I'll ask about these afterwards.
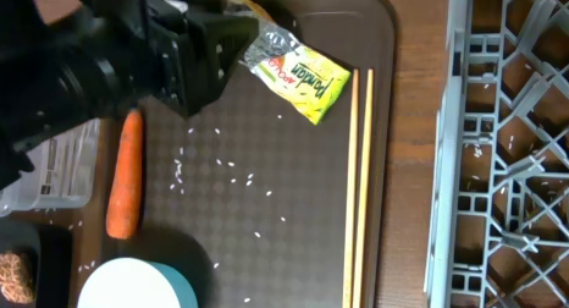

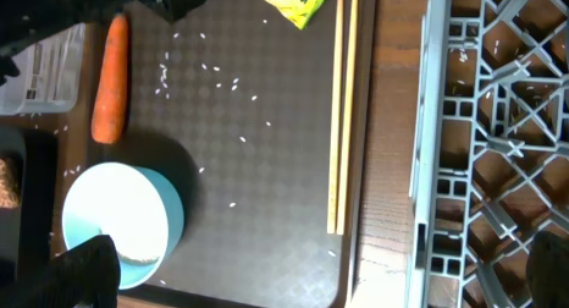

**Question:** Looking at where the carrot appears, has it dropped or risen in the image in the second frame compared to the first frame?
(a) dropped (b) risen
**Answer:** b

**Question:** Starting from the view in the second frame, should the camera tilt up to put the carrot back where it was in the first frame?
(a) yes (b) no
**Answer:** a

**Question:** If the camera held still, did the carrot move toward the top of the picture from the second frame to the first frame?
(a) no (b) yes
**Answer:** a

